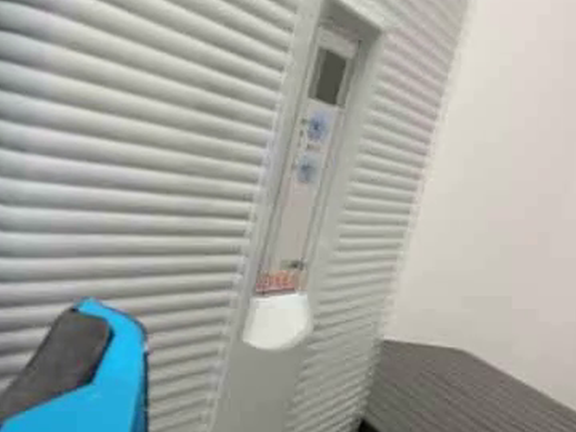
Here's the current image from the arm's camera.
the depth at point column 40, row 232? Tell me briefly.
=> 18.5 cm, roughly.
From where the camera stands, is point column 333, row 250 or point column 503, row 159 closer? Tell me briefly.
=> Point column 333, row 250 sits closer.
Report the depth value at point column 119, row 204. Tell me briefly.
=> I'd estimate 20.7 cm.
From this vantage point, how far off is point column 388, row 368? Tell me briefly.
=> I'd estimate 56.8 cm.
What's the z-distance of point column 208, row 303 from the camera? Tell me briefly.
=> Around 25.9 cm.
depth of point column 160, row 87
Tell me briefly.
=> Point column 160, row 87 sits about 20.9 cm away.
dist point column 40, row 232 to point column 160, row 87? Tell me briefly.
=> Just about 5.6 cm.
